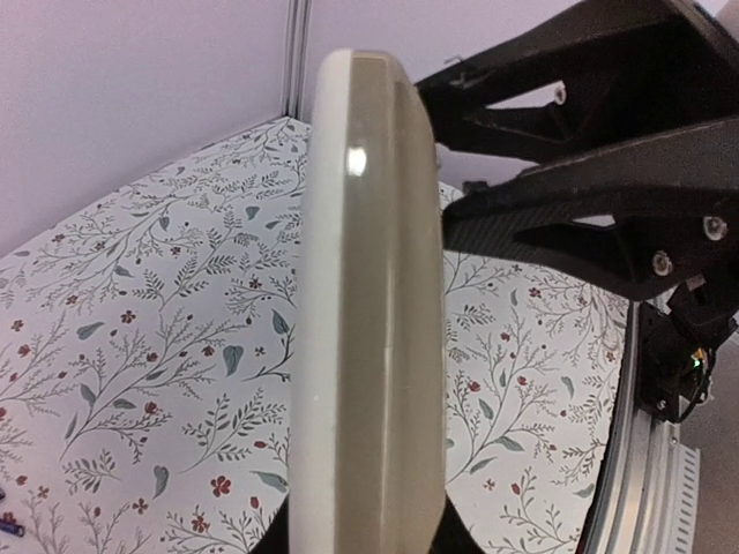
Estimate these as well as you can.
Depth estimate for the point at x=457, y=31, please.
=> 21.2 inches from the camera.
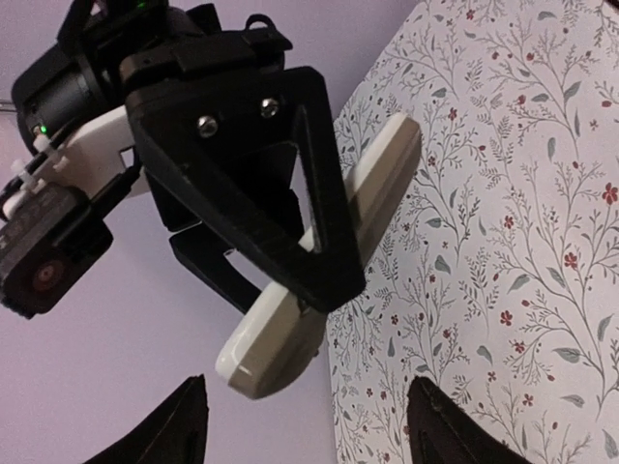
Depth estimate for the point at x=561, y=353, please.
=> 9.1 inches from the camera.
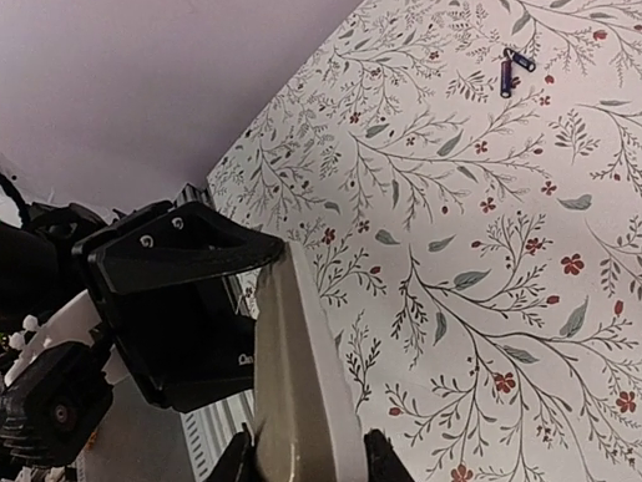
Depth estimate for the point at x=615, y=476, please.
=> 7.4 inches from the camera.
